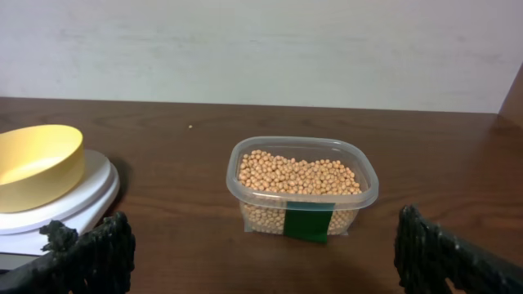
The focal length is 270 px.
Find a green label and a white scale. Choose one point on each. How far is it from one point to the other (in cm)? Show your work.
Green label: pixel (307, 216), depth ≈ 26.6 cm
White scale: pixel (78, 208), depth ≈ 28.7 cm
Offset across the image ≈ 24.5 cm
Depth offset = 28.7 - 26.6 = 2.1 cm
Straight-line distance = √(offset across the image² + depth offset²) = √(24.5² + 2.1²) = 24.6 cm
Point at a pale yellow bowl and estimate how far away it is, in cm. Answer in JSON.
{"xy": [31, 148], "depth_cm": 32.2}
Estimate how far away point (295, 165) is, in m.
0.325
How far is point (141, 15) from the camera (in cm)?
52.6
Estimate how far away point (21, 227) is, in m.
0.255
